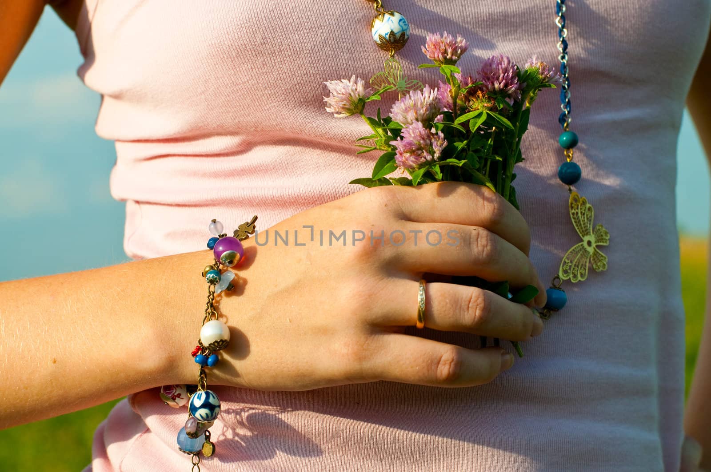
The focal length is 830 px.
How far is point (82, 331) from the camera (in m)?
0.372
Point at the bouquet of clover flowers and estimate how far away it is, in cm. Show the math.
Pixel: (452, 128)
Edge pixels: (353, 77), (537, 290)
Size in the image = √((537 - 353)² + (290 - 77)²) = 281 px
Physical size ≈ 12.2 cm
Distance = focal length · physical size / size in the image = 830 · 12.2 / 281 = 36.0 cm
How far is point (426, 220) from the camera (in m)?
0.355
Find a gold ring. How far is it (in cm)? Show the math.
Pixel: (421, 305)
Edge pixels: (420, 327), (421, 279)
Size in the image = √((421 - 420)² + (327 - 279)²) = 48 px
Physical size ≈ 2.0 cm
Distance = focal length · physical size / size in the image = 830 · 2.0 / 48 = 34.6 cm
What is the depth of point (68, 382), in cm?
37.1
